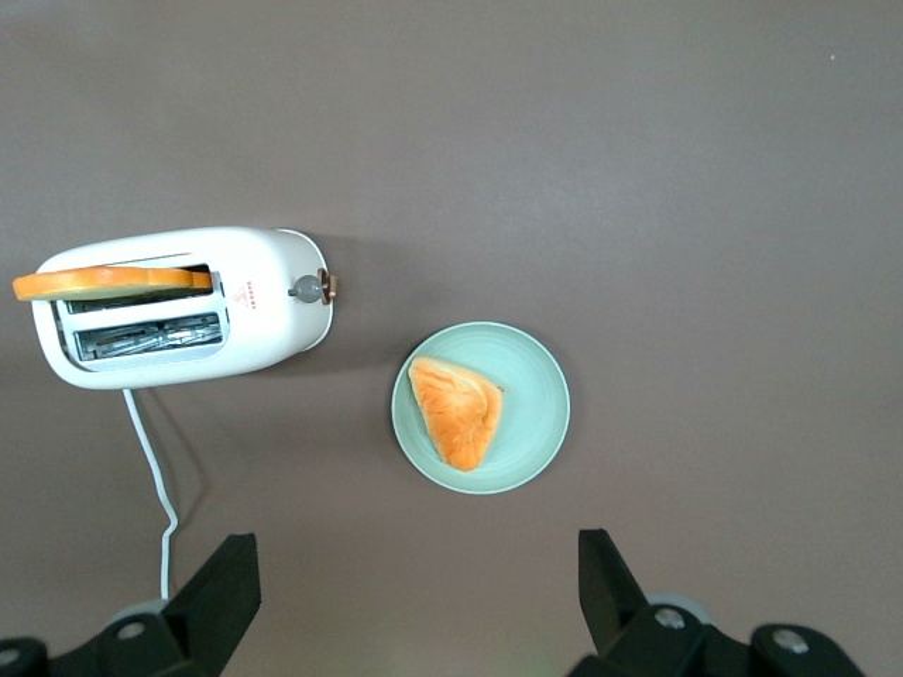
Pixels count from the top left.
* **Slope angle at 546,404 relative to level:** 7°
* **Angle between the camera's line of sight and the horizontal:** 82°
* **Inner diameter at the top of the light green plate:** 183 mm
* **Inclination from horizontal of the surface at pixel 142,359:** 30°
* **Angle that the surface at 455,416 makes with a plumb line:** 81°
